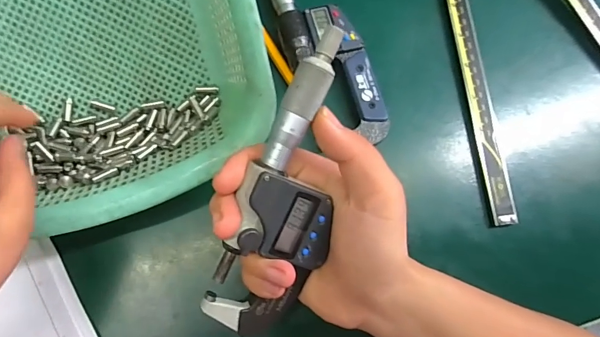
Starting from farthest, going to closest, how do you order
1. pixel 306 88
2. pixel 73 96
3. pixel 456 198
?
pixel 456 198 → pixel 73 96 → pixel 306 88

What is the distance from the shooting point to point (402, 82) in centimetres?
32.4

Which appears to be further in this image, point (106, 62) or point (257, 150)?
point (106, 62)

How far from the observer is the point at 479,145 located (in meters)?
0.309

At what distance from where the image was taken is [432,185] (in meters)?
0.305

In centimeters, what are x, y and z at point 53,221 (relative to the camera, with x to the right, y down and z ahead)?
(-14.6, 3.1, 22.4)

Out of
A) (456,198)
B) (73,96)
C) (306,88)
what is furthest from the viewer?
(456,198)

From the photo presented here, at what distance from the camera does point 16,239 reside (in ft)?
0.609

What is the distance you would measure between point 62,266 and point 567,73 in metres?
0.400

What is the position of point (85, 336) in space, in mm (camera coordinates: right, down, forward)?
(-145, 114, 254)

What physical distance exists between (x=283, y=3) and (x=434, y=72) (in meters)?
0.127

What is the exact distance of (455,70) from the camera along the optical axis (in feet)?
1.061

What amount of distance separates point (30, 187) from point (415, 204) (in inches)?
9.90

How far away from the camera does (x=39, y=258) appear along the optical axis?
26.3 centimetres

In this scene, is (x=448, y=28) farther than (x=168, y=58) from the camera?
Yes

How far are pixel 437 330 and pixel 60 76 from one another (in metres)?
0.291

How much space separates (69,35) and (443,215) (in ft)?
0.971

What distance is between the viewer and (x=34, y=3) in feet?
0.864

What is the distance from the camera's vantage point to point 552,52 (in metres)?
0.333

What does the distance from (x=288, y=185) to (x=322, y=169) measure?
0.115 ft

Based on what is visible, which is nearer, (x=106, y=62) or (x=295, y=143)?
(x=295, y=143)

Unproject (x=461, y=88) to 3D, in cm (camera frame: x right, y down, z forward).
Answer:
(12.0, -6.0, 32.0)

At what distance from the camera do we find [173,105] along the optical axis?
28.9 centimetres
